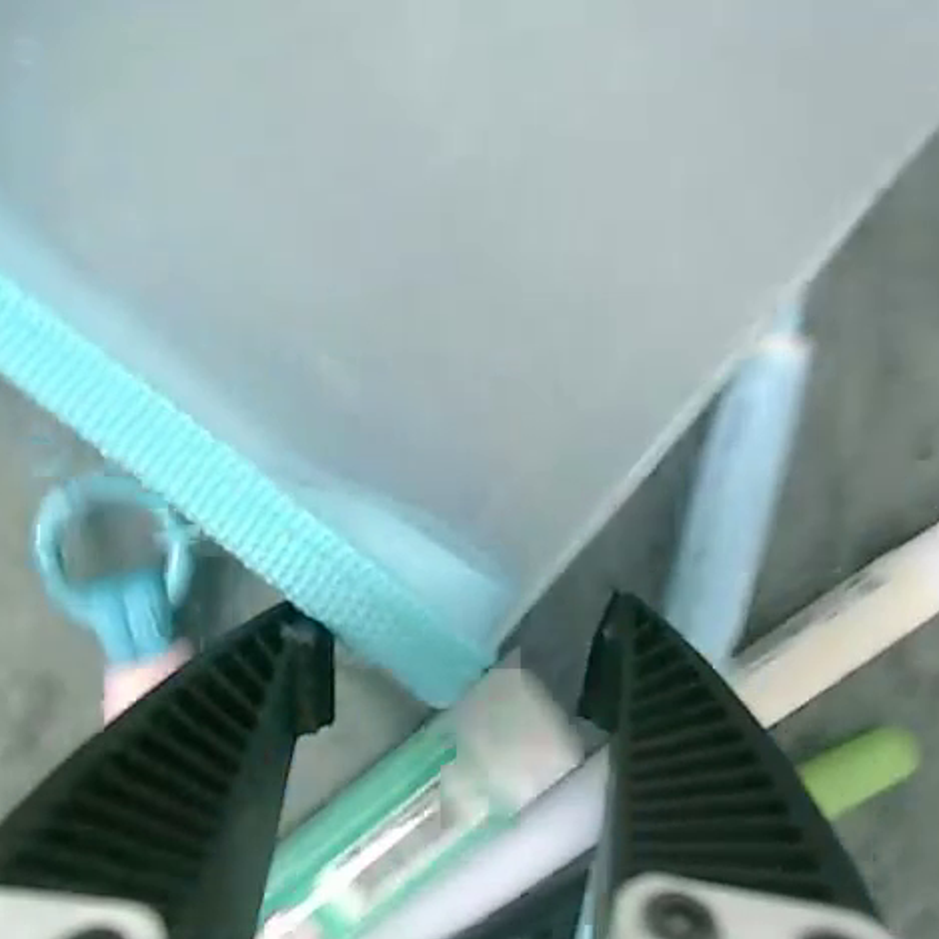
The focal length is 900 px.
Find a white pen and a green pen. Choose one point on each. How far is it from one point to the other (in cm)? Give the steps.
White pen: pixel (873, 597), depth ≈ 15.1 cm
Green pen: pixel (851, 765), depth ≈ 15.8 cm
Difference in the image plane ≈ 3.0 cm
Depth difference = 15.8 − 15.1 = 0.7 cm
Distance = √(difference in the image plane² + depth difference²) = √(3.0² + 0.7²) = 3.1 cm
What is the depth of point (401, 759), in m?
0.14
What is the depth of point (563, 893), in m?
0.15
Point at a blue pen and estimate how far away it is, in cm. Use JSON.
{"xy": [743, 477], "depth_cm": 14.4}
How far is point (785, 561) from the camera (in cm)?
15.6
